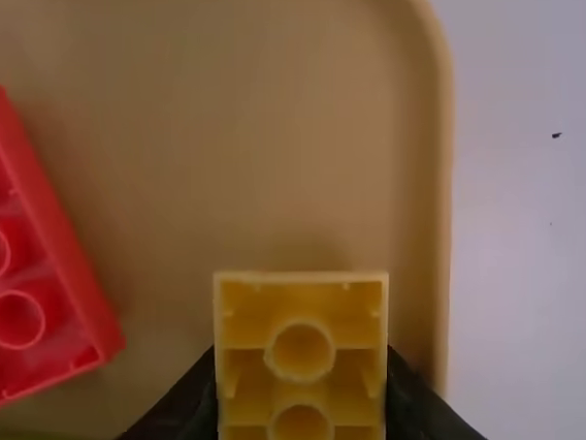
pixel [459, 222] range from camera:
0.093 m
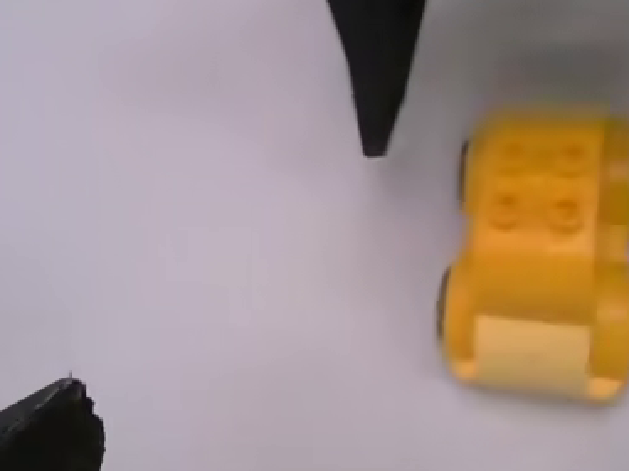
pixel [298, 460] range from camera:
0.226 m
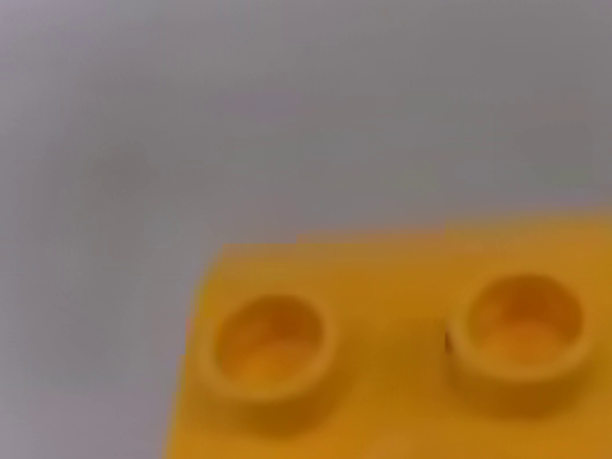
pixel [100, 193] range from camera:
0.166 m
